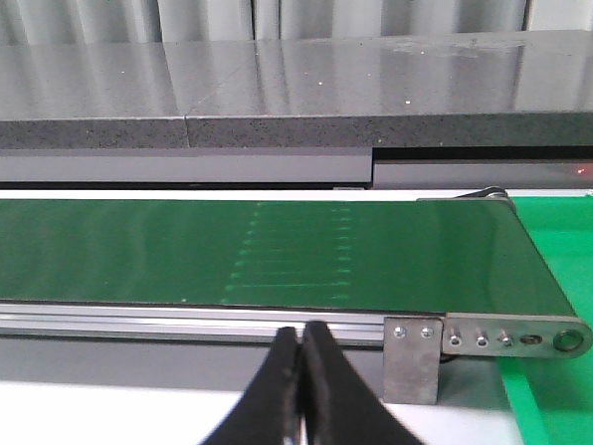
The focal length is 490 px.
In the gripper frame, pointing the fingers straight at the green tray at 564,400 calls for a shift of 164 mm to the right and 140 mm down.
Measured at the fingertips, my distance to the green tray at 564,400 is 267 mm.
